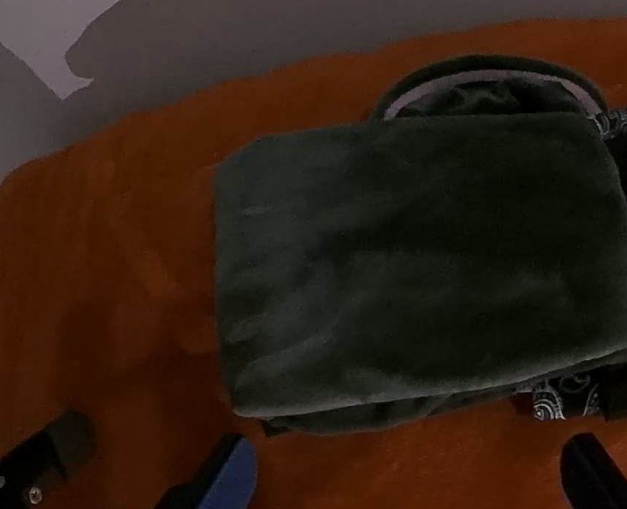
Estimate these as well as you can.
### I'd like the distance from the camera to the green fleece near column 425, row 261. No need to be exact.
In camera coordinates, the green fleece near column 425, row 261 has a depth of 332 millimeters.

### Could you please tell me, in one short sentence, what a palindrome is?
A palindrome is a word or phrase that reads the same backwards as forwards.

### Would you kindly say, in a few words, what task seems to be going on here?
Folding or handling laundry

### whats closer to the camera the spot at pixel column 553, row 59 or the point near column 565, row 393
Between the spot at pixel column 553, row 59 and the point near column 565, row 393, the one closer to the camera is the point near column 565, row 393.

### distance from the green fleece near column 425, row 261 to the point near column 565, row 393? No need to be exact.
The Euclidean distance from the green fleece near column 425, row 261 to the point near column 565, row 393 measures 186 millimeters.

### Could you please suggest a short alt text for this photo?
Folded dark green fabric on an orange surface

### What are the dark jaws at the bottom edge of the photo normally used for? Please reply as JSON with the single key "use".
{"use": "gripping and holding objects"}

